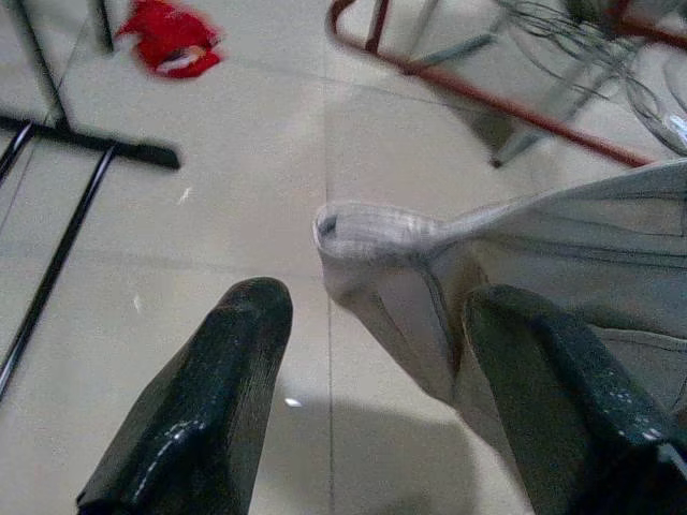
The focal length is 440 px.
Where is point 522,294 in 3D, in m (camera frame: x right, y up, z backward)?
(0.036, -0.007, -0.089)

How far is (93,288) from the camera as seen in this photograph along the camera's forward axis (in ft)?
2.390

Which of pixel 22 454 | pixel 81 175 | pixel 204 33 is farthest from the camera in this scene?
pixel 204 33

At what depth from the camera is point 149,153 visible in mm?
829

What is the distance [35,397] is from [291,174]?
593mm

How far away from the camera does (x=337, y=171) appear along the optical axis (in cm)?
96.7

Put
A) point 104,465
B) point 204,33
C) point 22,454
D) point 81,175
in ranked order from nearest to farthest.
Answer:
point 104,465
point 22,454
point 81,175
point 204,33

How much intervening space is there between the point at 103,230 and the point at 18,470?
0.387 meters

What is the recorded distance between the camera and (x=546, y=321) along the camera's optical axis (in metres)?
0.074

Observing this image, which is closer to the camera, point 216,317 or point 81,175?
point 216,317

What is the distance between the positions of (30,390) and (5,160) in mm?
408

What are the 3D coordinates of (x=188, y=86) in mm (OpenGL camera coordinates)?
(-350, 385, -962)

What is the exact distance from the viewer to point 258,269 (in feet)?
2.697

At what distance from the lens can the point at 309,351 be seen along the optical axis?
0.782 m

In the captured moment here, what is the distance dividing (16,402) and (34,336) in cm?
9.9

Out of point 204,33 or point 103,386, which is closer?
point 103,386

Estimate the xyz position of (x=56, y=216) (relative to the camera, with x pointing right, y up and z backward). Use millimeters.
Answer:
(-509, 75, -761)

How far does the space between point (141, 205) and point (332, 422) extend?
53.1 centimetres

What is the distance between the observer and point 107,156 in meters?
0.816

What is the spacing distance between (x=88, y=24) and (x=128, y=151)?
0.382 m

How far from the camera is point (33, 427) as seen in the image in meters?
0.622

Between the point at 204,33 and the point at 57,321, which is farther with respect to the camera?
the point at 204,33

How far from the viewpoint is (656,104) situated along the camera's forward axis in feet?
4.756
